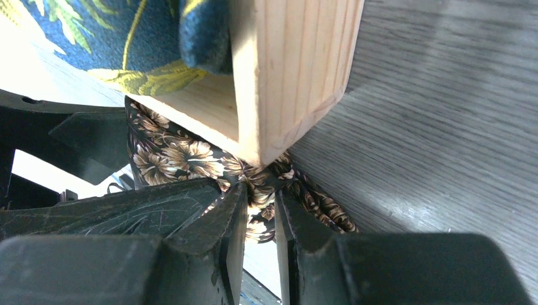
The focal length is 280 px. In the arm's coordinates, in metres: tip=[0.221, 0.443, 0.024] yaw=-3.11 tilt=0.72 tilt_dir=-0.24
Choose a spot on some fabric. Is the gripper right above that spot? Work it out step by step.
Fabric: pixel (172, 155)
Spot straight below the gripper: (275, 176)
Gap right in the picture ~ -0.036 m
Gap up in the picture ~ 0.020 m
Picture right, in the arm's axes = (cos(yaw), sin(yaw)) = (cos(-3.11), sin(-3.11)) = (-1.000, -0.032)
Picture up, in the arm's axes = (-sin(yaw), cos(yaw)) = (0.032, -1.000)
Move = gap right * picture right + gap up * picture up = -0.036 * (-1.000, -0.032) + 0.020 * (0.032, -1.000) = (0.037, -0.019) m
Target = tip + move = (0.221, 0.443) + (0.037, -0.019) = (0.258, 0.424) m
Length of the move = sqrt(0.037**2 + (-0.019)**2) = 0.042 m
Lined up (within 0.02 m)? 0.042 >= 0.02, so no
